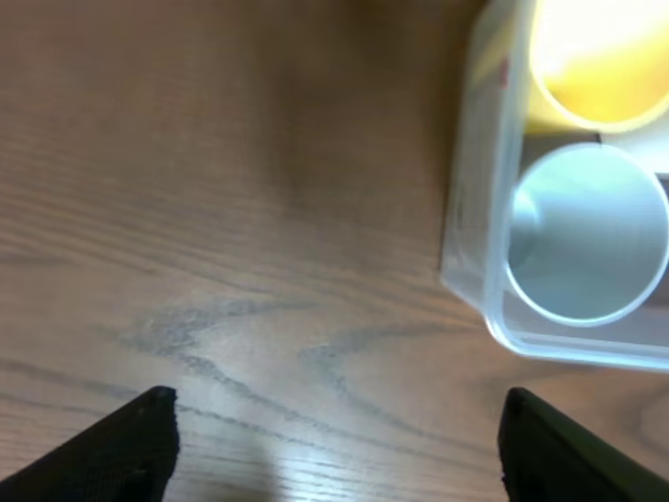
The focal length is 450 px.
Which one is closer to the lens, the spot at pixel (123, 112) or the spot at pixel (514, 432), in this image? -> the spot at pixel (514, 432)
Estimate how far from the lens the spot at pixel (423, 343) is. -> 11.0 in
Along the viewing direction, how far away is the spot at pixel (36, 141)? -> 9.8 in
For this image, determine the depth of the spot at pixel (275, 431). -> 10.8 in
Report the point-to-point distance between the spot at pixel (282, 39) and the spot at pixel (613, 154). -> 7.1 in
In the actual world, the spot at pixel (36, 141) is how far from the spot at pixel (423, 343)? -> 9.9 in
In this picture, how far from the camera is the spot at pixel (282, 39)? -> 10.1 in
At what distance from the camera does the spot at pixel (613, 154) appear? -> 7.5 in
